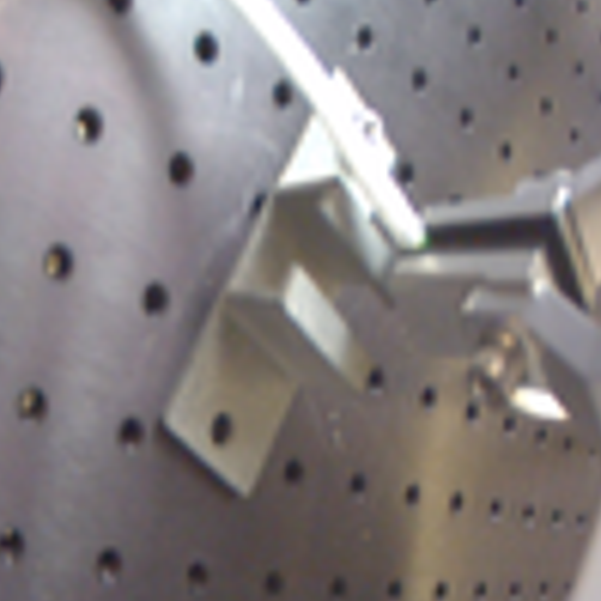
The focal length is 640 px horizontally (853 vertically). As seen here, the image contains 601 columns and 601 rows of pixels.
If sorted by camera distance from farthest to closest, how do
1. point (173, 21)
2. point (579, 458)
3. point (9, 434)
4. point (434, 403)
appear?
point (579, 458) > point (434, 403) > point (173, 21) > point (9, 434)

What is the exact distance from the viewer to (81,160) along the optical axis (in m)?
0.141

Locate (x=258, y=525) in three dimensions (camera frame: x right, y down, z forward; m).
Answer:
(-0.012, 0.047, 0.174)

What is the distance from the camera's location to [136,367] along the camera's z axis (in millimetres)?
151

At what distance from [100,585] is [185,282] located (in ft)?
0.201

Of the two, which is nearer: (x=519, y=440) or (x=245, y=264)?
(x=245, y=264)

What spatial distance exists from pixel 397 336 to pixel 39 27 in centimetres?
12.8

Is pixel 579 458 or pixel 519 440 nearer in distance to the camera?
pixel 519 440

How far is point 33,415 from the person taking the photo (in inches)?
5.54

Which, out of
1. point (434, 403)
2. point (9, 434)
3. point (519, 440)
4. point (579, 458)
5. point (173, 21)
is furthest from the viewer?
point (579, 458)

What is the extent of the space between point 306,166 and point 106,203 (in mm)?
56

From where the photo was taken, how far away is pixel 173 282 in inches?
6.17

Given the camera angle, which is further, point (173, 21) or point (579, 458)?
point (579, 458)

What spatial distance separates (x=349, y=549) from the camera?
19.5cm

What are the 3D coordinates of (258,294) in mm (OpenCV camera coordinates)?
(-10, -1, 147)

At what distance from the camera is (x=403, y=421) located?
0.207 m

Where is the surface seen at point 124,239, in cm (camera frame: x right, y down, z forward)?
(-4.2, -1.1, 14.8)

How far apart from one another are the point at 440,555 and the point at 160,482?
0.371 ft

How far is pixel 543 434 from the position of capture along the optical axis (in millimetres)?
263

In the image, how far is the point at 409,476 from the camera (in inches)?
8.26

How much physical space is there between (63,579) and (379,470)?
0.335ft

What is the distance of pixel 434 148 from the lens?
0.212 m

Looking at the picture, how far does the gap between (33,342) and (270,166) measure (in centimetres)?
7.3
